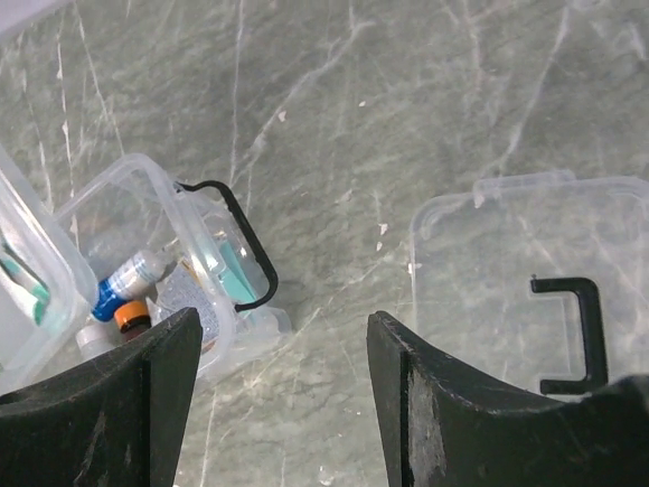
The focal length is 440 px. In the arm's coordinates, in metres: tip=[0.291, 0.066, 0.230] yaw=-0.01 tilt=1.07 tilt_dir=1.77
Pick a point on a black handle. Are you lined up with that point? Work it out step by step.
Black handle: pixel (584, 288)
Going straight down, the gripper lands at: (393, 325)
Offset right in the image ≈ 0.136 m
Offset up in the image ≈ 0.025 m
Image right, in the arm's axes = (cos(yaw), sin(yaw)) = (cos(-0.01), sin(-0.01)) = (1.000, -0.010)
Image up, in the arm's axes = (-sin(yaw), cos(yaw)) = (0.010, 1.000)
Move = offset right × image right + offset up × image up = 0.136 × (1.000, -0.010) + 0.025 × (0.010, 1.000) = (0.136, 0.024) m
Target = tip + move = (0.291, 0.066) + (0.136, 0.024) = (0.427, 0.090) m
Length of the move = √(0.136² + 0.024²) = 0.138 m
Lined up (within 0.02 m)? 0.138 ≥ 0.02, so no
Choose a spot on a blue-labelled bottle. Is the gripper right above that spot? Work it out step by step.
Blue-labelled bottle: pixel (143, 269)
Going straight down, the gripper lands at: (393, 325)
Offset right in the image ≈ -0.223 m
Offset up in the image ≈ 0.053 m
Image right, in the arm's axes = (cos(yaw), sin(yaw)) = (cos(-0.01), sin(-0.01)) = (1.000, -0.010)
Image up, in the arm's axes = (-sin(yaw), cos(yaw)) = (0.010, 1.000)
Move = offset right × image right + offset up × image up = -0.223 × (1.000, -0.010) + 0.053 × (0.010, 1.000) = (-0.222, 0.055) m
Target = tip + move = (0.291, 0.066) + (-0.222, 0.055) = (0.069, 0.121) m
Length of the move = √((-0.222)² + 0.055²) = 0.229 m
Lined up (within 0.02 m)? 0.229 ≥ 0.02, so no
